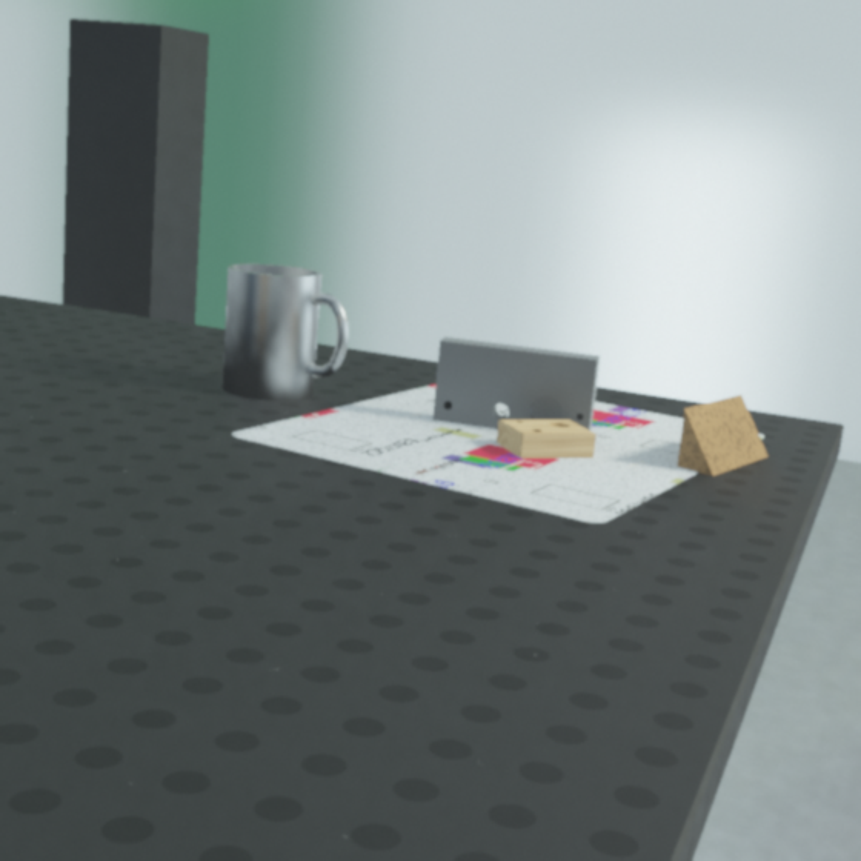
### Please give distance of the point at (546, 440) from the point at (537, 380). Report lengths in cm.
8.7 centimetres

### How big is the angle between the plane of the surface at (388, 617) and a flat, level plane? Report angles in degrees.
0°

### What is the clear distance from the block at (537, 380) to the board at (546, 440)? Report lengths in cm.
1.6 centimetres

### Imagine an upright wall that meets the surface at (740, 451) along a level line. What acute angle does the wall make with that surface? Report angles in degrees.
34°

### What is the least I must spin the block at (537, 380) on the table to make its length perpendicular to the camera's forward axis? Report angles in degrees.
13°

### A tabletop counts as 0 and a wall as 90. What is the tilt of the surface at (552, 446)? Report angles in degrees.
90°

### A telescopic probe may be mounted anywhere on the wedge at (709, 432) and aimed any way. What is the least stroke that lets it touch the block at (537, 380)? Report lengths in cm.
8.7 centimetres

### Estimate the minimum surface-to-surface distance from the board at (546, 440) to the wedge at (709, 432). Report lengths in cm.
6.4 centimetres

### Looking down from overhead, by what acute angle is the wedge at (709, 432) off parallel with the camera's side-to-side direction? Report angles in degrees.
53°

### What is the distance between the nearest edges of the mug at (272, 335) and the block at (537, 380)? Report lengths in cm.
8.2 centimetres

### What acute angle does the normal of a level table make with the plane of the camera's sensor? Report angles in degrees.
13°

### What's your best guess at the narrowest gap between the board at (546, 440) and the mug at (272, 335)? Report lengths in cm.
16.1 centimetres

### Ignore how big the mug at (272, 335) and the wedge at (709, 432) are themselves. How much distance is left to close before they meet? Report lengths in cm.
29.3 centimetres

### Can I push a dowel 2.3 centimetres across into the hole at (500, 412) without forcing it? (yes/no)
No

